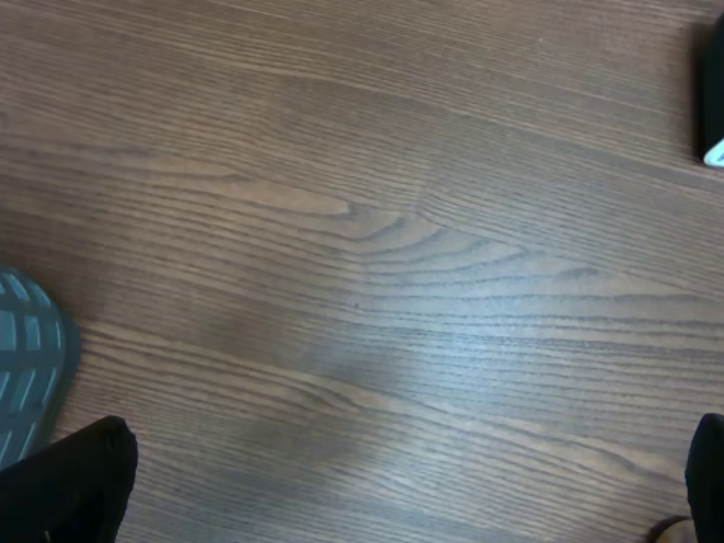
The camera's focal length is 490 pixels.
1. How distant is the spot at 450,263 from the spot at 427,411?
A) 104 mm
B) 158 mm
C) 68 mm
A)
2. If I'm looking through this camera, how far away is the spot at 576,493?
A) 324 mm
B) 43 mm
C) 84 mm
D) 165 mm
A)
3. Say the depth of the spot at 427,411.
A) 332 mm
B) 173 mm
A)
